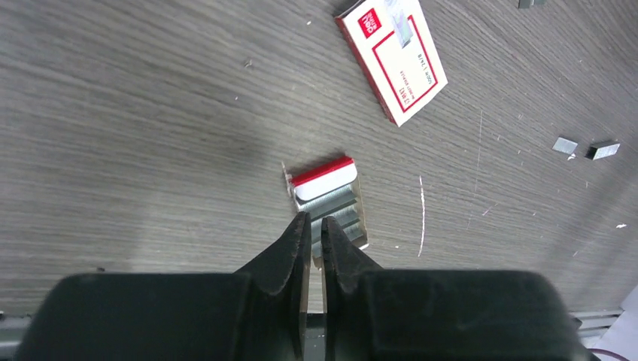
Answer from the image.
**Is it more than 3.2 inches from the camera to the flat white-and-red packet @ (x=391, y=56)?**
yes

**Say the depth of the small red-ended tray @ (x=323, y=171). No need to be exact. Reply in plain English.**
From where the picture was taken, the small red-ended tray @ (x=323, y=171) is about 7 inches away.

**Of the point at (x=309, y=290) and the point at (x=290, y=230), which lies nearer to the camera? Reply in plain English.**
The nearer to the camera, of the point at (x=309, y=290) and the point at (x=290, y=230), is the point at (x=290, y=230).

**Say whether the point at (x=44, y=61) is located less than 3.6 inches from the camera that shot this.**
no

